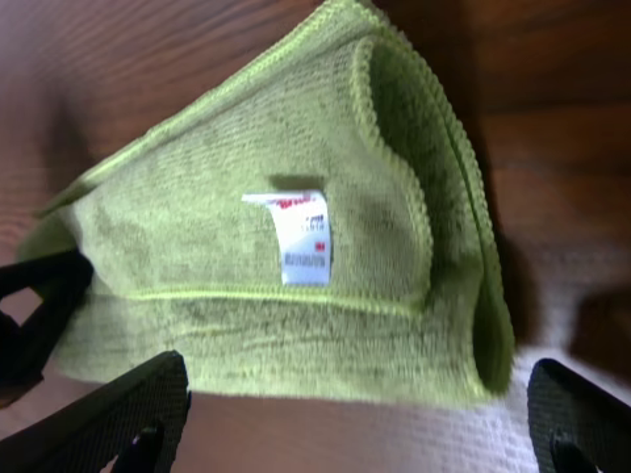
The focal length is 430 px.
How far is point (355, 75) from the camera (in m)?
0.097
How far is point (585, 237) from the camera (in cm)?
9.6
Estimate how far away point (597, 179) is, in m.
0.093
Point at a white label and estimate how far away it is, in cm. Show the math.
Pixel: (300, 237)
Edge pixels: (285, 190), (290, 284)
Apparent size = √((290 - 285)² + (284 - 190)²) = 94 px
Actual size ≈ 3.1 cm
Distance = focal length · actual size / apparent size = 430 · 3.1 / 94 = 14.2 cm
